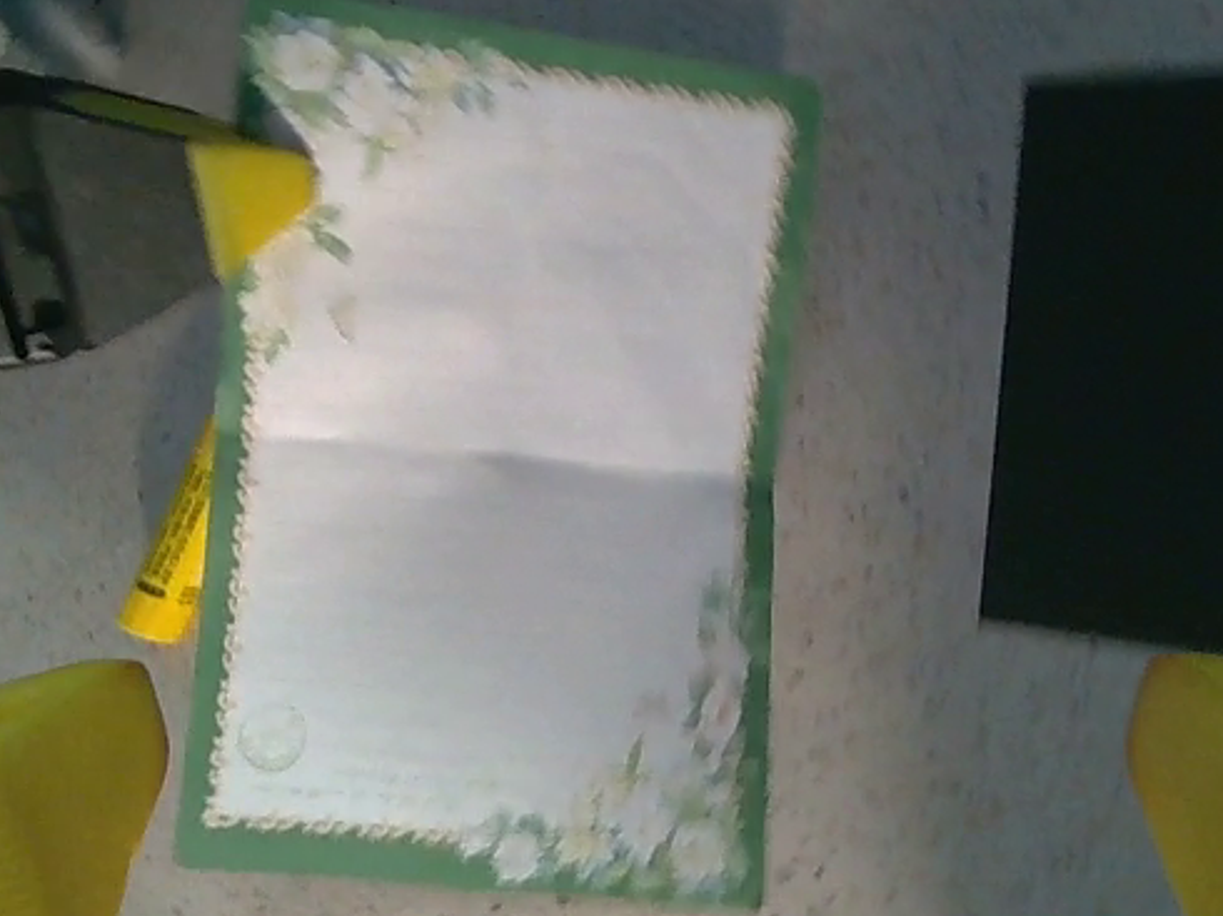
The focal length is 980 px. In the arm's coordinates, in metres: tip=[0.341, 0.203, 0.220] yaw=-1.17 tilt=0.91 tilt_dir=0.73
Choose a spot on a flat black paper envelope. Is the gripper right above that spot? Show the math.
Flat black paper envelope: pixel (1211, 360)
Spot straight below the gripper: (927, 724)
Gap right in the image: about 0.089 m
Gap up in the image: about 0.094 m
Image right, in the arm's axes = (cos(yaw), sin(yaw)) = (cos(-1.17), sin(-1.17)) = (0.390, -0.921)
Image up, in the arm's axes = (-sin(yaw), cos(yaw)) = (0.921, 0.390)
Move = gap right * image right + gap up * image up = 0.089 * (0.390, -0.921) + 0.094 * (0.921, 0.390) = (0.121, -0.045) m
Goal = tip + move = (0.341, 0.203) + (0.121, -0.045) = (0.462, 0.158) m
Length of the move = sqrt(0.121^2 + (-0.045)^2) = 0.129 m
Lined up (within 0.02 m)? 0.129 >= 0.02, so no
